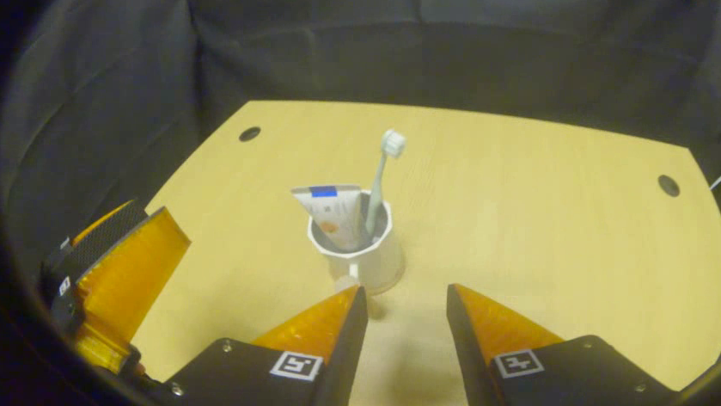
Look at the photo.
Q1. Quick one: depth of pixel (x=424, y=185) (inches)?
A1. Close to 16.2 in.

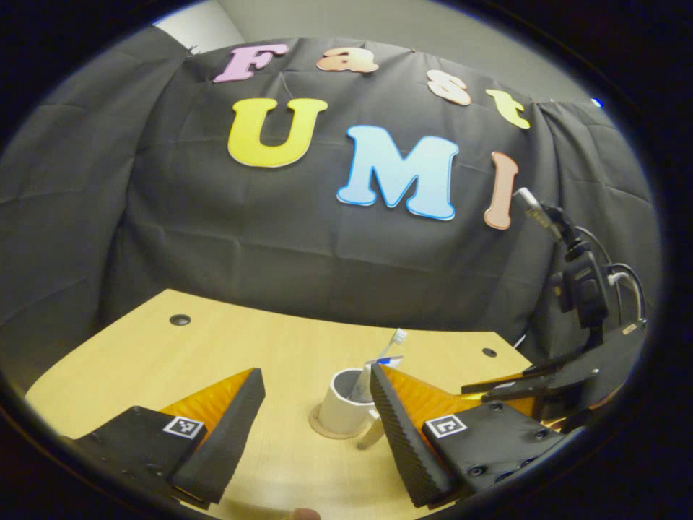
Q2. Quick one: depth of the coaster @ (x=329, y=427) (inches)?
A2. Close to 11.6 in.

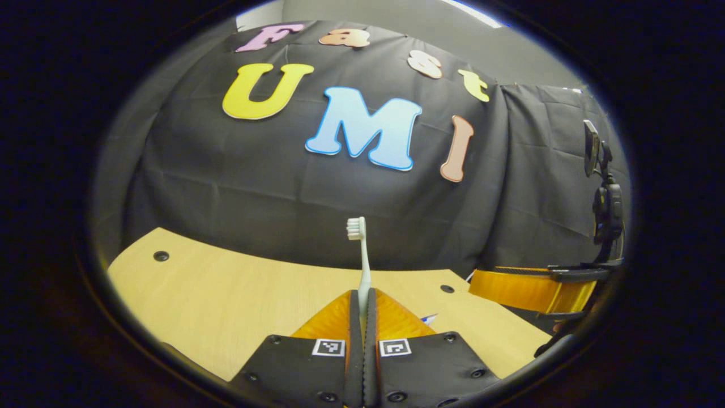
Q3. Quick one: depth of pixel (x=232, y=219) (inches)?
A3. Close to 23.6 in.

